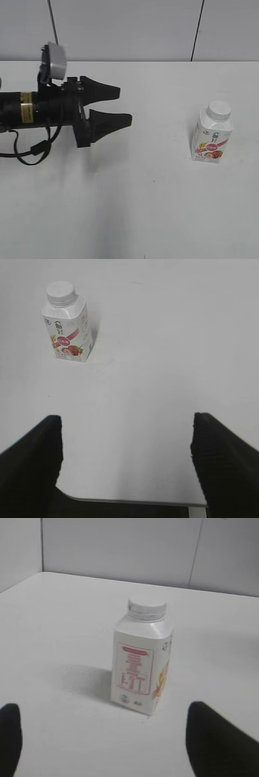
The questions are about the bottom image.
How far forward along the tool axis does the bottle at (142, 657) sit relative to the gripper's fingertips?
approx. 21 cm

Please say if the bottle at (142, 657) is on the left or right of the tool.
right

